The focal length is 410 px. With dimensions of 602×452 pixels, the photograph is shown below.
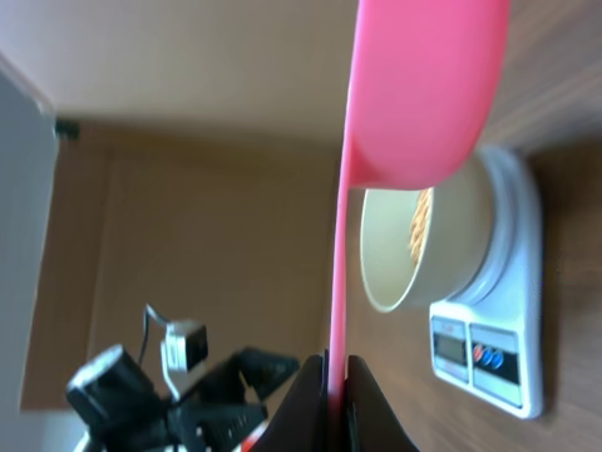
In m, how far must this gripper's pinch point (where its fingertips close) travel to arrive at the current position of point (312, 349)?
1.073

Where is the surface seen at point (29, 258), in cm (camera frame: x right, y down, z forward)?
(-109.4, 13.0, 174.0)

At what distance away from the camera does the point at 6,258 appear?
1734 millimetres

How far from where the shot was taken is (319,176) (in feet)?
3.720

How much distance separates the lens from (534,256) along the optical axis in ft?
0.941

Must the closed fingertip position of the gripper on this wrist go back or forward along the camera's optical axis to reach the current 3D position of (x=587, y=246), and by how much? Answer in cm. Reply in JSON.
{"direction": "forward", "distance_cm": 15.9}

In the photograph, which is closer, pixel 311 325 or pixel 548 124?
pixel 548 124

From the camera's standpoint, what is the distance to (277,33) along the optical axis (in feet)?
2.182

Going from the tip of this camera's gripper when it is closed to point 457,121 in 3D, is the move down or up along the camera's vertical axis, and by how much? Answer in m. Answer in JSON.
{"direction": "up", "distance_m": 0.062}

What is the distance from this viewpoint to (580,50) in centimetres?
27.9

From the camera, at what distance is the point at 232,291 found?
1.103m

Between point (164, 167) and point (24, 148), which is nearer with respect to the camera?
point (164, 167)

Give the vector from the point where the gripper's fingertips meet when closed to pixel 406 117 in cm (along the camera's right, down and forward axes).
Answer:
(1.9, -6.3, 0.9)

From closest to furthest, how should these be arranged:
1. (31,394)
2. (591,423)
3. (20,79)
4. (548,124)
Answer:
1. (591,423)
2. (548,124)
3. (20,79)
4. (31,394)

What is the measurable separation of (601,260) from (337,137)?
873mm

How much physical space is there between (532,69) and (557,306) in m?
0.201

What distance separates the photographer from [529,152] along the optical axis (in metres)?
0.323

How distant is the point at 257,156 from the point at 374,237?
0.747m

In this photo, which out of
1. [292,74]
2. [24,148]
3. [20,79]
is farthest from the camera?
[24,148]

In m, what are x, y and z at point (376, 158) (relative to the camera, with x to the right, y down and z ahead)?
(0.021, -0.018, 0.109)

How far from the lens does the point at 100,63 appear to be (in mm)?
816

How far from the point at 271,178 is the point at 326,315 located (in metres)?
0.406

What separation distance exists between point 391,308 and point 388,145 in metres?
0.238

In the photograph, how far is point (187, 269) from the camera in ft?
3.609

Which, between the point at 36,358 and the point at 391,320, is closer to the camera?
the point at 391,320

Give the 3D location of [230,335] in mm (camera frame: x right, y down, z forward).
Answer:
(-185, 291, 1099)

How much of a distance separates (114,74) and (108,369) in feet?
2.086
